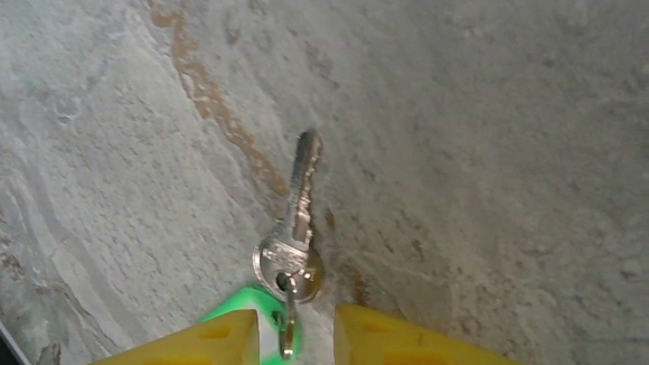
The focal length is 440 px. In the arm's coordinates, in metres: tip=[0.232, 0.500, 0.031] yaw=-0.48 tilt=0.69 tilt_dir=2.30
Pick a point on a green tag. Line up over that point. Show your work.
Green tag: at (271, 339)
Going straight down, the gripper lands at: (321, 309)
Offset right in the image ≈ -0.015 m
Offset up in the image ≈ -0.013 m
Image right, in the arm's axes = (cos(yaw), sin(yaw)) = (cos(-0.48), sin(-0.48)) = (0.887, -0.462)
Image up, in the arm's axes = (-sin(yaw), cos(yaw)) = (0.462, 0.887)
Move = offset right × image right + offset up × image up = -0.015 × (0.887, -0.462) + (-0.013) × (0.462, 0.887) = (-0.019, -0.005) m
Target = tip + move = (0.232, 0.500) + (-0.019, -0.005) = (0.213, 0.495) m
Length of the move = √((-0.019)² + (-0.005)²) = 0.01965 m
Already lined up (within 0.02 m)? 0.01965 < 0.02, so yes
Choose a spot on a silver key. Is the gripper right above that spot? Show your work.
Silver key: at (300, 213)
Going straight down, the gripper lands at: (321, 309)
Offset right in the image ≈ -0.005 m
Offset up in the image ≈ 0.022 m
Image right, in the arm's axes = (cos(yaw), sin(yaw)) = (cos(-0.48), sin(-0.48)) = (0.887, -0.462)
Image up, in the arm's axes = (-sin(yaw), cos(yaw)) = (0.462, 0.887)
Move = offset right × image right + offset up × image up = -0.005 × (0.887, -0.462) + 0.022 × (0.462, 0.887) = (0.006, 0.022) m
Target = tip + move = (0.232, 0.500) + (0.006, 0.022) = (0.238, 0.522) m
Length of the move = √(0.006² + 0.022²) = 0.023 m
Lined up (within 0.02 m)? 0.023 ≥ 0.02, so no
